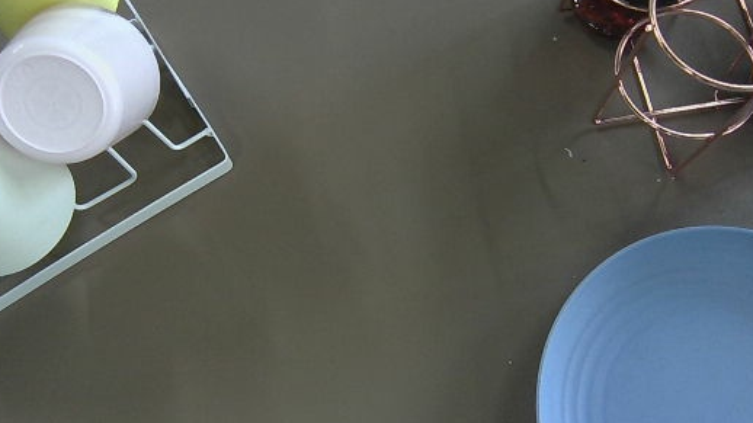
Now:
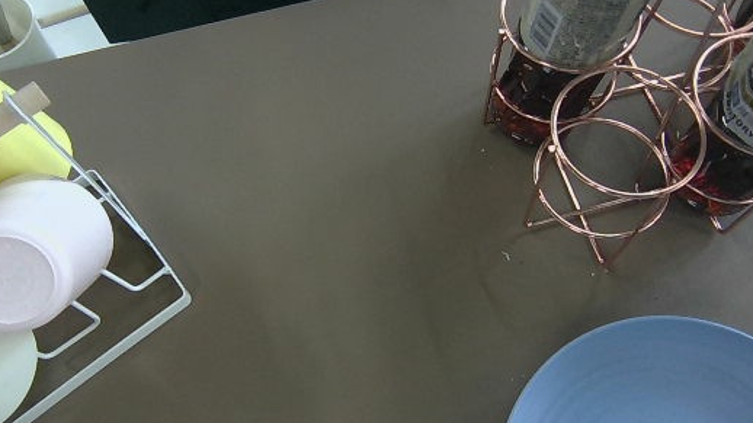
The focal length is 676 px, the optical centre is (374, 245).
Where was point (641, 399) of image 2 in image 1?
[694, 311]
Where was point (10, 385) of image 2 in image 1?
[46, 225]
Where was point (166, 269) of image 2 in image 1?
[208, 131]
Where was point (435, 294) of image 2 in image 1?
[489, 184]
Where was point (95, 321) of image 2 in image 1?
[131, 177]
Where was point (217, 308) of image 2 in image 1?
[259, 177]
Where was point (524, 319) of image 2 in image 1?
[580, 219]
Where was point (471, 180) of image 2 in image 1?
[539, 69]
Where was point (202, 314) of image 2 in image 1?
[243, 182]
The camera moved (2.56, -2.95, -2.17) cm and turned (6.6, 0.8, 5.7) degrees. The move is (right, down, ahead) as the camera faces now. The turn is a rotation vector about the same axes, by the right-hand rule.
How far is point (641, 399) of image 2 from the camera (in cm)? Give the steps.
Match in image 1: (694, 311)
Lens distortion: small
Without the rotation = (694, 311) rotated by (-6.6, -0.8, -5.7) degrees = (696, 358)
Disparity in x = 696 - 641 = 55 px
Pixels from centre = 696 - 374 = 322 px
Depth = (focal length * move right - pixels from centre * move ahead) / disparity = (676 * 2.56 - 322 * (-2.17)) / 55 = (1730.56 - (-698.74)) / 55 = 2429.3 / 55 = 44.2 cm
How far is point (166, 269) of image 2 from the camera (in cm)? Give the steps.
Match in image 1: (208, 131)
Lens distortion: small
Without the rotation = (208, 131) rotated by (-6.6, -0.8, -5.7) degrees = (193, 227)
Disparity in y = 227 - 269 = -42 px
Pixels from centre = 227 - 245 = -18 px
Depth = (focal length * move down - pixels from centre * move ahead) / disparity = (676 * (-2.95) - (-18) * (-2.17)) / (-42) = (-1994.2 - 39.06) / (-42) = -2033.26 / (-42) = 48.4 cm
